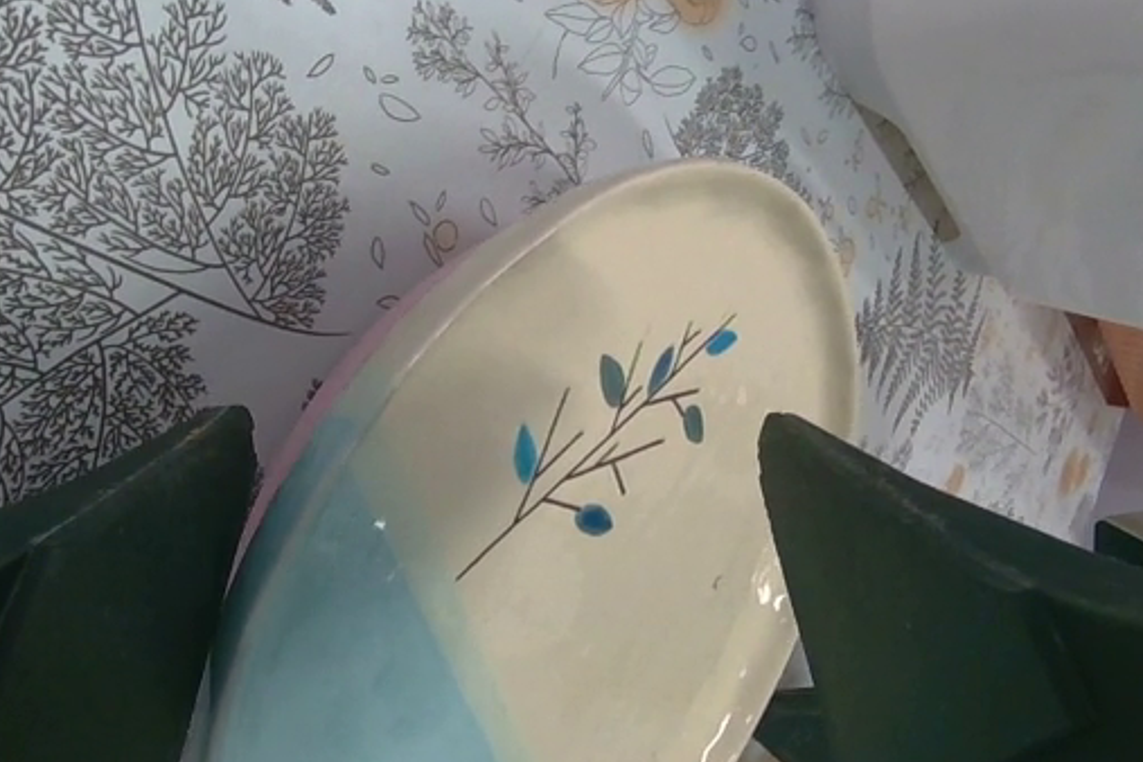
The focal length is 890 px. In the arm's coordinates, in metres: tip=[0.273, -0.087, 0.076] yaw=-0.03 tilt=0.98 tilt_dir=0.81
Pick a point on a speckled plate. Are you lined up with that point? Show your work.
Speckled plate: at (508, 639)
Going straight down, the gripper lands at: (469, 421)
Error right in the image ≈ 0.017 m
Error up in the image ≈ -0.053 m
Image right, in the arm's axes = (cos(yaw), sin(yaw)) = (cos(-0.03), sin(-0.03)) = (1.000, -0.030)
Image up, in the arm's axes = (-sin(yaw), cos(yaw)) = (0.030, 1.000)
Move = error right × image right + error up × image up = 0.017 × (1.000, -0.030) + (-0.053) × (0.030, 1.000) = (0.015, -0.054) m
New position = tip + move = (0.273, -0.087) + (0.015, -0.054) = (0.288, -0.141) m
Distance to move = √(0.015² + (-0.054)²) = 0.056 m
Lined up (within 0.02 m)? 0.056 ≥ 0.02, so no
